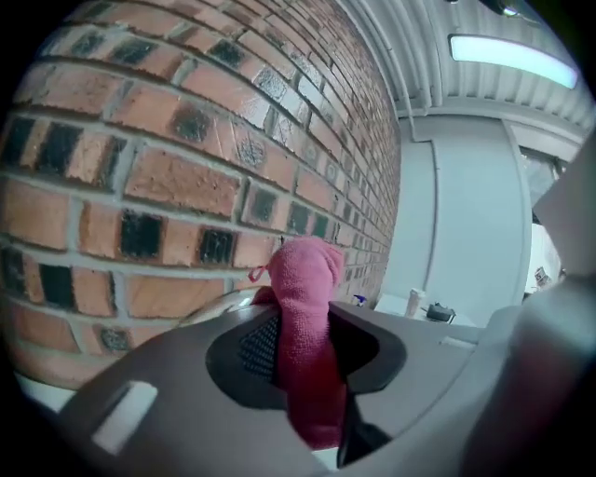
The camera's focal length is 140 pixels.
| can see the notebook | no |
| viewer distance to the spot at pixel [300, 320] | 79 millimetres |
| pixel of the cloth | [307, 318] |
